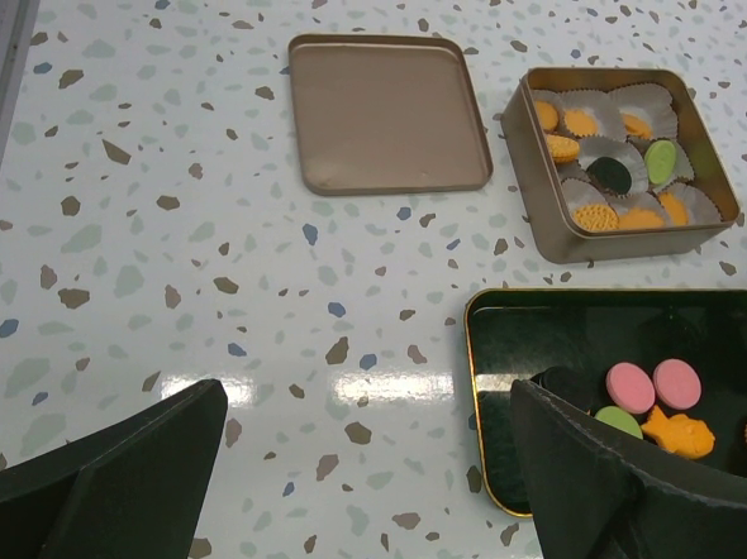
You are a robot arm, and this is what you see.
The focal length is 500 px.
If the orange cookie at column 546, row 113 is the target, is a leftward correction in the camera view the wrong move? Yes.
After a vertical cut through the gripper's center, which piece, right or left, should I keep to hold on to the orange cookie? Right.
